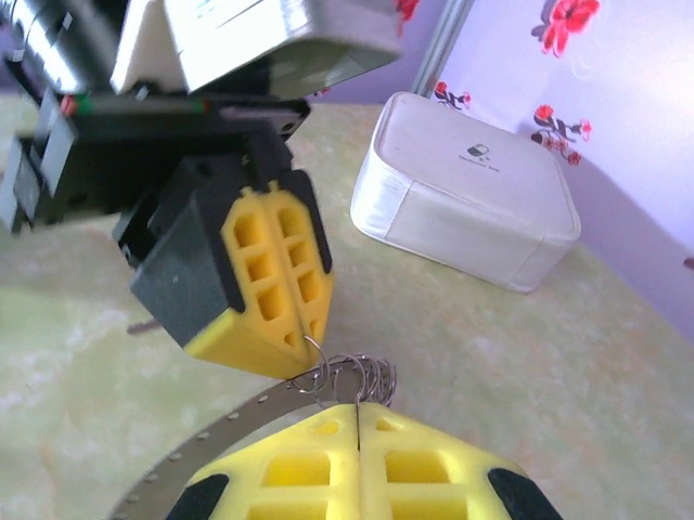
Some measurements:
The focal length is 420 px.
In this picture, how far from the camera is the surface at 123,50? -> approximately 116 mm
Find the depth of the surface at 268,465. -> approximately 68 mm
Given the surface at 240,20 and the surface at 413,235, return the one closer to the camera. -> the surface at 240,20
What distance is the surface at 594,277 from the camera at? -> approximately 585 mm
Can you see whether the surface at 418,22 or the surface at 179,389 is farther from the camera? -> the surface at 418,22
